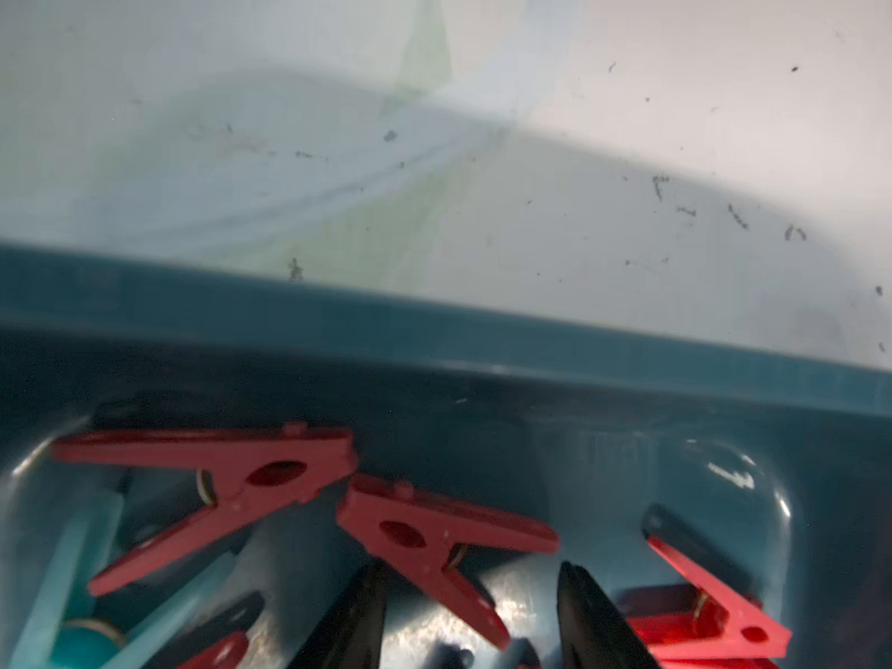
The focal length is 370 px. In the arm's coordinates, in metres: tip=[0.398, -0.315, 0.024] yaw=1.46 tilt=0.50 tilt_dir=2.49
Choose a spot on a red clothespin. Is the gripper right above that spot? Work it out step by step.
Red clothespin: at (410, 526)
Spot straight below the gripper: (470, 562)
Offset right in the image ~ -0.016 m
Offset up in the image ~ 0.014 m
Image right, in the arm's axes = (cos(yaw), sin(yaw)) = (cos(1.46), sin(1.46)) = (0.111, 0.994)
Image up, in the arm's axes = (-sin(yaw), cos(yaw)) = (-0.994, 0.111)
Move = offset right * image right + offset up * image up = -0.016 * (0.111, 0.994) + 0.014 * (-0.994, 0.111) = (-0.016, -0.014) m
New position = tip + move = (0.398, -0.315) + (-0.016, -0.014) = (0.382, -0.329) m
Length of the move = sqrt((-0.016)**2 + (-0.014)**2) = 0.021 m
Lined up (within 0.02 m)? 0.021 >= 0.02, so no
